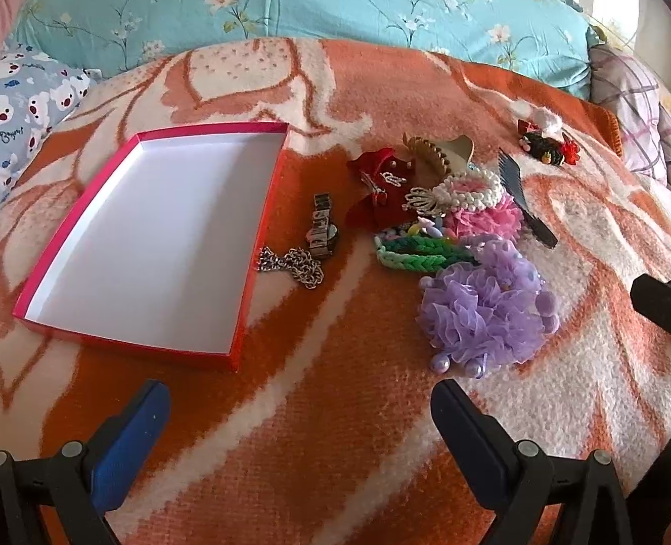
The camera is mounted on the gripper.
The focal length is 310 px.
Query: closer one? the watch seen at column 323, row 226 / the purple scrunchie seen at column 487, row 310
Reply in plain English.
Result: Between the purple scrunchie seen at column 487, row 310 and the watch seen at column 323, row 226, the nearer to the camera turns out to be the purple scrunchie.
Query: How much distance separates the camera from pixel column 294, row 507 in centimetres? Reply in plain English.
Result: The estimated depth of pixel column 294, row 507 from the camera is 13.1 centimetres.
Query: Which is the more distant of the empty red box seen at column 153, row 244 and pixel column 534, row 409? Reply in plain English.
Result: Between the empty red box seen at column 153, row 244 and pixel column 534, row 409, the one lying at greater depth is the empty red box seen at column 153, row 244.
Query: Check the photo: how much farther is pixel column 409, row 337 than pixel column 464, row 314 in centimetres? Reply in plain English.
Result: From the camera, pixel column 409, row 337 is more distant than pixel column 464, row 314 by 2.9 centimetres.
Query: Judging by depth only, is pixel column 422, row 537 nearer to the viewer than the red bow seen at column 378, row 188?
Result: yes
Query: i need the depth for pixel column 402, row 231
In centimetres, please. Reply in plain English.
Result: The photo places pixel column 402, row 231 at a depth of 24.5 centimetres.
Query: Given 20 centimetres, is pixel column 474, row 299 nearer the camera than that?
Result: yes
